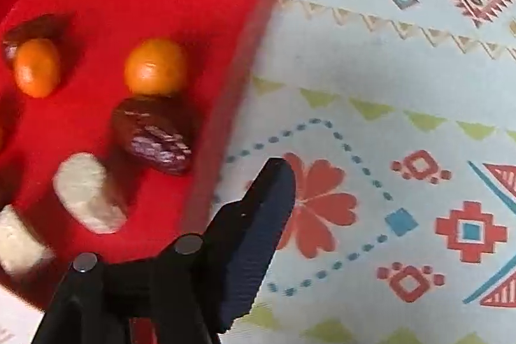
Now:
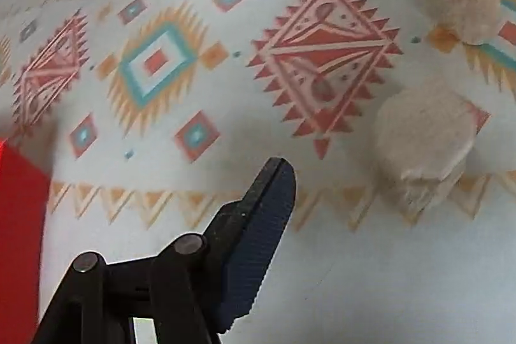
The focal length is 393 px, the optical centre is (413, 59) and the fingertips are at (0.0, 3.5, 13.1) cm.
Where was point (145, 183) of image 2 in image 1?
[368, 11]
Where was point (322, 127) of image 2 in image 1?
[477, 15]
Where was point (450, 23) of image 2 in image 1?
out of view
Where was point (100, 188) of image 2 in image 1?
[329, 7]
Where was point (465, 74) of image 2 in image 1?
out of view
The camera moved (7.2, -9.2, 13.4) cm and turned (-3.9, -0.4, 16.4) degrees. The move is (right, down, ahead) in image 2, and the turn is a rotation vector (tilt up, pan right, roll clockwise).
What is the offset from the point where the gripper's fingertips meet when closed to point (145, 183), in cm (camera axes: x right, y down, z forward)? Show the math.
Match in image 1: (368, 11)
Lens distortion: too large to triangulate
Depth by eye: about 12.9 cm
Right of the camera: about -11.1 cm
Down from the camera: about 5.1 cm
From the fingertips = (right, down, depth) - fingertips = (-11.1, 5.1, 12.9) - (0.0, 3.5, 13.1) = (-11.1, 1.6, -0.2) cm
If I closed now, would that point be between the fingertips? no
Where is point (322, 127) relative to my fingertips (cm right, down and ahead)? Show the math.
Match in image 1: (477, 15)
Lens distortion: small
Corrected for the turn = (477, 15) rotated by (3.9, 0.4, -16.4) degrees = (461, -29)
Parallax in y = -29 - 127 = -156 px
Pixels from centre = -29 - 59 = -88 px
Depth = (focal length * move down - pixels from centre * move ahead) / parallax = (393 * (-9.2) - (-88) * 13.4) / (-156) = (-3615.6 - (-1179.2)) / (-156) = -2436.4 / (-156) = 15.6 cm
Right of the camera = (x - centre x) * depth / focal length = (322 - 413) * 15.6 / 393 = -3.6 cm
Down from the camera = (y - centre y) * depth / focal length = (127 - 59) * 15.6 / 393 = 2.7 cm
From the fingertips = (right, down, depth) - fingertips = (-3.6, 2.7, 15.6) - (0.0, 3.5, 13.1) = (-3.6, -0.8, 2.5) cm
If I closed now, would that point be between the fingertips? no
